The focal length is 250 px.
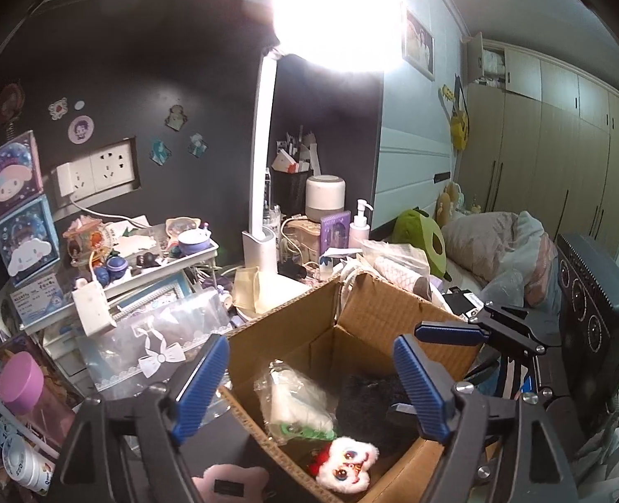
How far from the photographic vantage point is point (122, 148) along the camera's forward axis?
13.46 inches

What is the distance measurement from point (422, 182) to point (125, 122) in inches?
46.88

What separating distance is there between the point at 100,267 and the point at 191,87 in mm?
367

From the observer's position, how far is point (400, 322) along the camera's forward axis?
0.226 meters

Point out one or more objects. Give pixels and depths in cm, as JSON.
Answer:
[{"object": "cardboard box", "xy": [271, 332], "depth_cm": 20.1}, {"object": "white lion-face plush", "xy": [346, 463], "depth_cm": 17.4}]

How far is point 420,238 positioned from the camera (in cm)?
80.4

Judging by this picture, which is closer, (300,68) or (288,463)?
(288,463)

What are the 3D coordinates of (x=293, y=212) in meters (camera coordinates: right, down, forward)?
(-0.038, -0.095, 0.603)

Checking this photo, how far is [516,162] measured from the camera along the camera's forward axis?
1.725m

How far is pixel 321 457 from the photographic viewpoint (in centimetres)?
18.7

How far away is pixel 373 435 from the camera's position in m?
0.196

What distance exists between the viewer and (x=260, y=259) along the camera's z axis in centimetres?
44.1

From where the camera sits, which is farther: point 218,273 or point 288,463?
point 218,273

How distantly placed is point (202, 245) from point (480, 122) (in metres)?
2.700

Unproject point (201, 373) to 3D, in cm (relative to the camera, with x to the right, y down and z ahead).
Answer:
(-4.2, 4.7, 8.4)

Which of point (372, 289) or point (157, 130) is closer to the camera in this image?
point (372, 289)

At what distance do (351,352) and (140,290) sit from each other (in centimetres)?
28.4

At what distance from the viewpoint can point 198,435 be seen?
23.5 centimetres
